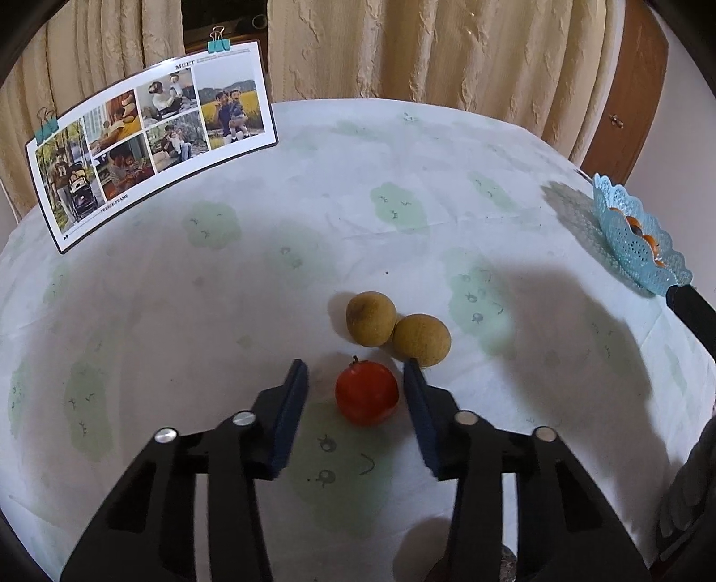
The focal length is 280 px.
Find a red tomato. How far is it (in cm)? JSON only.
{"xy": [366, 393], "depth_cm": 10.4}
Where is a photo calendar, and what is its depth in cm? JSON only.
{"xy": [148, 130], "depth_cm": 18.3}
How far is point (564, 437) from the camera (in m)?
0.108
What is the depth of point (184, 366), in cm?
12.3
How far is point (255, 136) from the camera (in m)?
0.265
